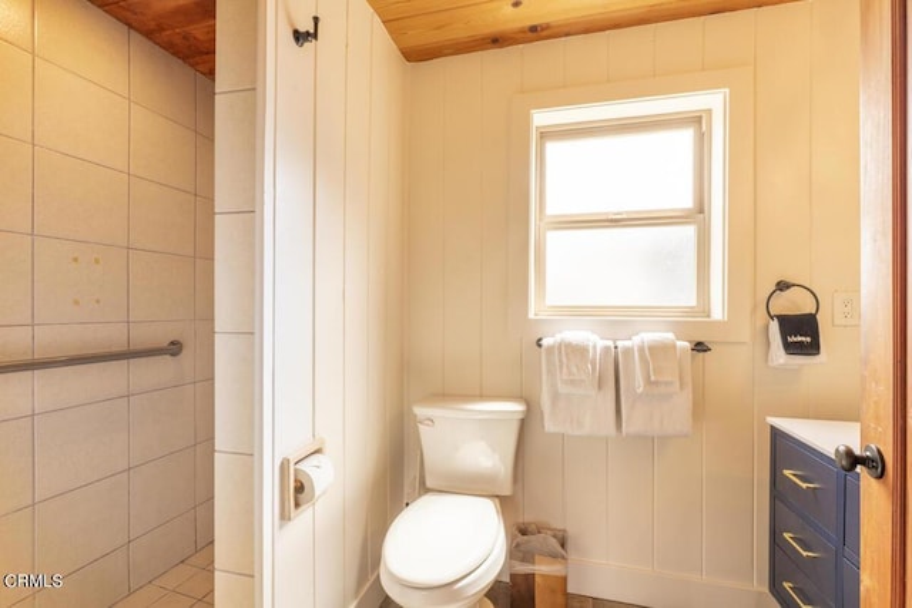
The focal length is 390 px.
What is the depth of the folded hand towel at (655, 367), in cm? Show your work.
Opposite edges: (655, 332), (655, 395)
Physical size: about 22.8 cm
Size in pixels = 395 - 332 = 63 px
Distance from the camera = focal length * physical size / size in pixels = 390 * 22.8 / 63 = 141.1 cm
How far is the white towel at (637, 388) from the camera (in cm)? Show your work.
Opposite edges: (632, 338), (632, 436)
Physical size: about 36.8 cm
Size in pixels = 436 - 338 = 98 px
Distance from the camera = focal length * physical size / size in pixels = 390 * 36.8 / 98 = 146.4 cm
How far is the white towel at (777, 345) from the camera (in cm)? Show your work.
Opposite edges: (766, 356), (826, 356)
Physical size: about 21.3 cm
Size in pixels = 826 - 766 = 60 px
Distance from the camera = focal length * physical size / size in pixels = 390 * 21.3 / 60 = 138.4 cm
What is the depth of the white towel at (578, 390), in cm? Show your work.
Opposite edges: (578, 332), (578, 436)
Physical size: about 40.3 cm
Size in pixels = 436 - 332 = 104 px
Distance from the camera = focal length * physical size / size in pixels = 390 * 40.3 / 104 = 151.1 cm
